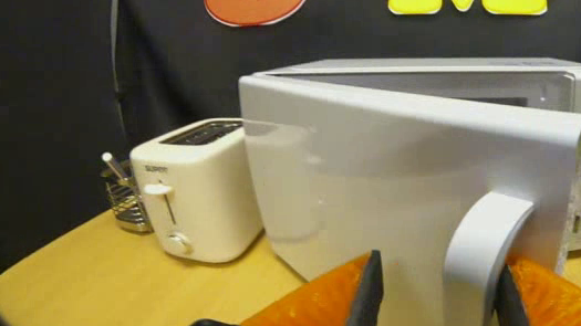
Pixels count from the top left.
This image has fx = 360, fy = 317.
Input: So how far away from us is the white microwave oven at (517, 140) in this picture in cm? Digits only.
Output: 10.1
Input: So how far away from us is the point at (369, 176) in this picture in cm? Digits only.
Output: 17.4
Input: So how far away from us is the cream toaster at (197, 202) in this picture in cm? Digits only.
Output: 38.4
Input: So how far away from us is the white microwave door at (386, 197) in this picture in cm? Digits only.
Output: 16.7
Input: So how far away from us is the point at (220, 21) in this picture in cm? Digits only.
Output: 71.9
